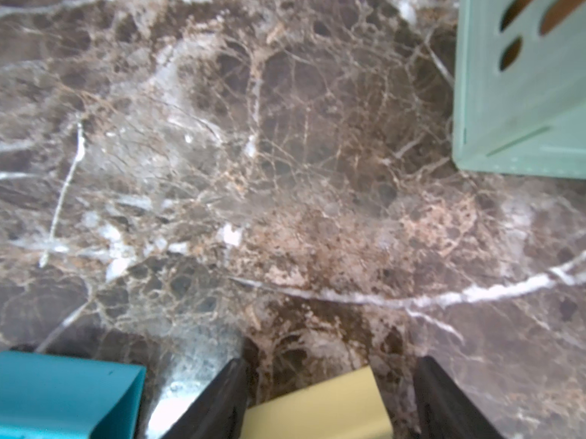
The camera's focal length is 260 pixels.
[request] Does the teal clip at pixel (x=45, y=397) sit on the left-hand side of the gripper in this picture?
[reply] yes
